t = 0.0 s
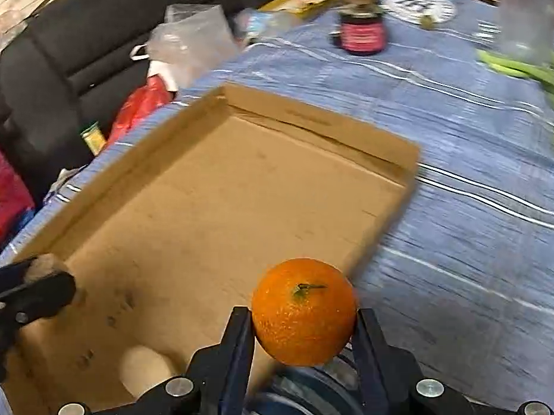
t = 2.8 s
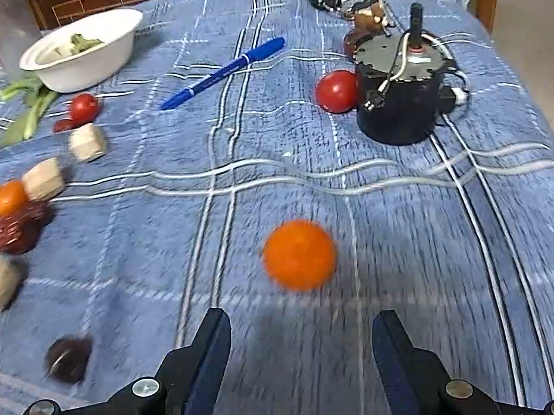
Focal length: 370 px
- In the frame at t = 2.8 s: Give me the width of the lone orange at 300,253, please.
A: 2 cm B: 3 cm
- B
